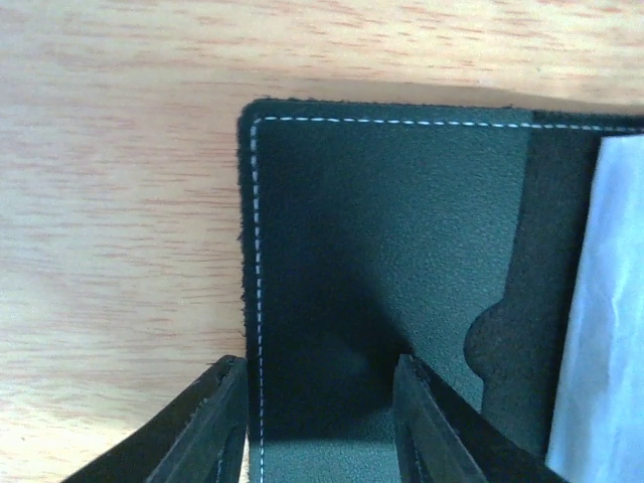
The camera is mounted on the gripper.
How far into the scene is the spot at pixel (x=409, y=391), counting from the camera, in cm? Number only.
7.6
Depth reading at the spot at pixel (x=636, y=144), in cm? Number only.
8.5
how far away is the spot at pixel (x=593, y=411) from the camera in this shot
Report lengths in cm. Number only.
9.9
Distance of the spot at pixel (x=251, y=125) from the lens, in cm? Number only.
8.4
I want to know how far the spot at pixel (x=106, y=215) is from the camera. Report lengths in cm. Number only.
9.1
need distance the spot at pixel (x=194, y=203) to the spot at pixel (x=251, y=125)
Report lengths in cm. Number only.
2.2
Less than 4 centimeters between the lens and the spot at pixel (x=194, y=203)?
no
